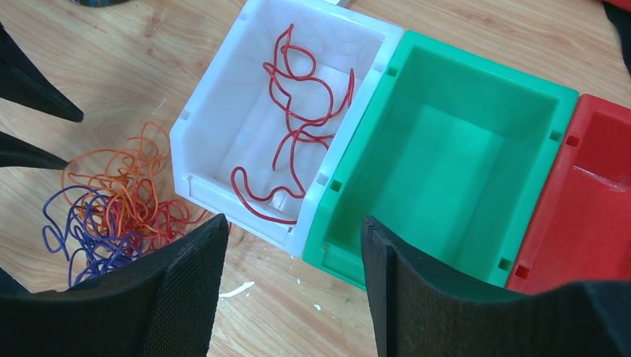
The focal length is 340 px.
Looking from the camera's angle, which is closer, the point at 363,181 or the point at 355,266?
the point at 355,266

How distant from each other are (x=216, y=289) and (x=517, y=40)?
338 mm

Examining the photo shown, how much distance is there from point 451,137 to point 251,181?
0.18 m

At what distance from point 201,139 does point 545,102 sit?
0.25 metres

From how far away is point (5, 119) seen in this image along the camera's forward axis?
355 mm

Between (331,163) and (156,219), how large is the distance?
0.18m

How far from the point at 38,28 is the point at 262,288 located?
0.38m

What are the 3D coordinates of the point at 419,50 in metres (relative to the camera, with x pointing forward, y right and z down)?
(0.241, 0.073, -0.090)

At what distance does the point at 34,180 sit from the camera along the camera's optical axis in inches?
13.25

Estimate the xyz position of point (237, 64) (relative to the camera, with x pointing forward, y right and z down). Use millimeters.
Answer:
(267, -61, -89)

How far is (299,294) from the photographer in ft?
0.95

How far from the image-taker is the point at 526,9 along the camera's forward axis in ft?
1.05

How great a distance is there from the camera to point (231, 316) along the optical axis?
290 millimetres

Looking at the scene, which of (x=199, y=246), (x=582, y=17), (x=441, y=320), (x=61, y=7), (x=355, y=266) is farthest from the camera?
(x=61, y=7)

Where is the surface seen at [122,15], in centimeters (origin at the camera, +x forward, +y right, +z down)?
(36.7, -21.1, -17.9)

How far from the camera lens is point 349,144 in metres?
0.23

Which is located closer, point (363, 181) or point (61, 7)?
point (363, 181)

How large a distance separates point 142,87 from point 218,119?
0.421 ft

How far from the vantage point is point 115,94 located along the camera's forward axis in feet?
1.14

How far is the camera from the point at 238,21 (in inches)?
10.20

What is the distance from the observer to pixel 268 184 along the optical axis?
1.012ft

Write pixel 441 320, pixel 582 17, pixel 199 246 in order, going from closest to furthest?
pixel 441 320 < pixel 199 246 < pixel 582 17
